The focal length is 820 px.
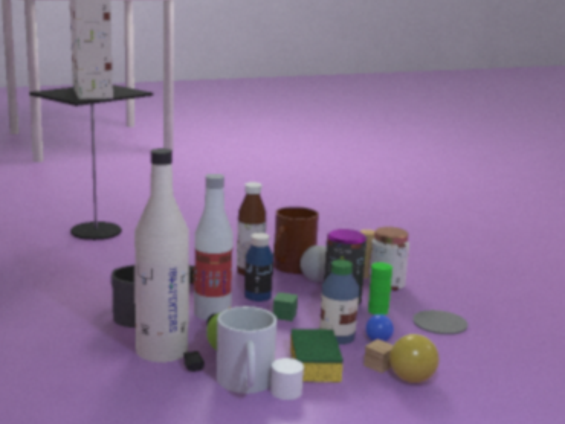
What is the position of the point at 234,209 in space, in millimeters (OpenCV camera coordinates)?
(-110, -5, 1880)

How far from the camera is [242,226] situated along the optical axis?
4.822ft

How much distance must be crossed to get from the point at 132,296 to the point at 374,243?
445 mm

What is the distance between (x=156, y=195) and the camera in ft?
3.651

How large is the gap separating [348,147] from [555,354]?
1376mm

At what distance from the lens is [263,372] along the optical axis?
3.585ft

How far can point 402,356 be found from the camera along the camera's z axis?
3.666ft

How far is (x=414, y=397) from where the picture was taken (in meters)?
1.107

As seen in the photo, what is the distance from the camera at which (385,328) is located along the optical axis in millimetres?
1237

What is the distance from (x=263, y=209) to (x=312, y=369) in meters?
0.417

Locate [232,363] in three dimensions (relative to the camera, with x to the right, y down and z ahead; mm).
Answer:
(-66, 202, 1083)

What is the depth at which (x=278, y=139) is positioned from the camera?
8.578ft

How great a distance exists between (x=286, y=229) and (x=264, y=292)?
0.150 m

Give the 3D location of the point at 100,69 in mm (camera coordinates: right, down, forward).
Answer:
(-339, -265, 1516)

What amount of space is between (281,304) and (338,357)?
0.676 ft

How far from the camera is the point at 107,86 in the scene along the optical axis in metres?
1.529

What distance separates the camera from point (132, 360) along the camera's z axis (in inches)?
45.76

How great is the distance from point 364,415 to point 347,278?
0.237m
